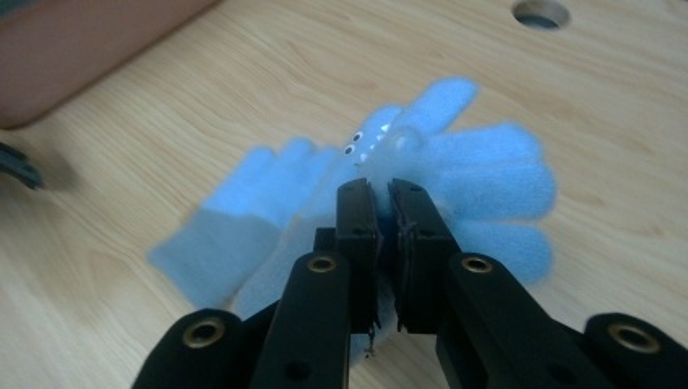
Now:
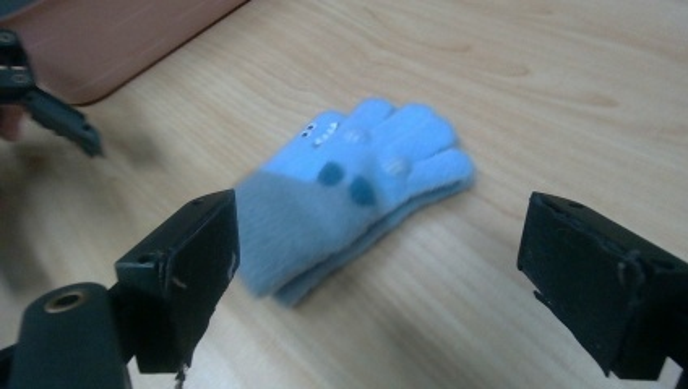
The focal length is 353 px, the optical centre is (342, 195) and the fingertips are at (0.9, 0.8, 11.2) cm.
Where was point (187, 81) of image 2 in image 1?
[120, 108]
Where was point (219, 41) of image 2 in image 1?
[152, 67]
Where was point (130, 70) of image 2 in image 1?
[62, 94]
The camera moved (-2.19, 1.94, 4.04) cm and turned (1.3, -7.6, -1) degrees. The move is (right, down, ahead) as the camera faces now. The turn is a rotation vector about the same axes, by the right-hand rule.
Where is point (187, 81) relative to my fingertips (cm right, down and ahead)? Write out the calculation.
In image 1: (120, 108)
Lens distortion: small
Corrected for the turn = (120, 108) rotated by (-1.3, 7.6, 1) degrees = (183, 119)
Shift in y = 119 − 81 = 38 px
Pixels from centre = 119 − 195 = -76 px
Depth = (focal length × move down − pixels from centre × move ahead) ÷ shift = (353 × 1.94 − (-76) × 4.04) ÷ 38 = (684.82 − (-307.04)) ÷ 38 = 991.86 ÷ 38 = 26.1 cm
Right of the camera ≈ -11.6 cm
Down from the camera ≈ -8.5 cm
Offset = (right, down, depth) − fingertips = (-11.6, -8.5, 26.1) − (0.9, 0.8, 11.2) = (-12.5, -9.3, 14.9) cm
Between the fingers? no
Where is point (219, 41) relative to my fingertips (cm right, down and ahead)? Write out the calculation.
In image 1: (152, 67)
Lens distortion: small
Corrected for the turn = (152, 67) rotated by (-1.3, 7.6, 1) degrees = (212, 80)
Shift in y = 80 − 41 = 39 px
Pixels from centre = 80 − 195 = -115 px
Depth = (focal length × move down − pixels from centre × move ahead) ÷ shift = (353 × 1.94 − (-115) × 4.04) ÷ 39 = (684.82 − (-464.6)) ÷ 39 = 1149.42 ÷ 39 = 29.5 cm
Right of the camera = (x − centre x) × depth ÷ focal length = (219 − 342) × 29.5 ÷ 353 = -10.3 cm
Down from the camera = (y − centre y) × depth ÷ focal length = (41 − 195) × 29.5 ÷ 353 = -12.9 cm
Offset = (right, down, depth) − fingertips = (-10.3, -12.9, 29.5) − (0.9, 0.8, 11.2) = (-11.2, -13.7, 18.3) cm
Between the fingers? no
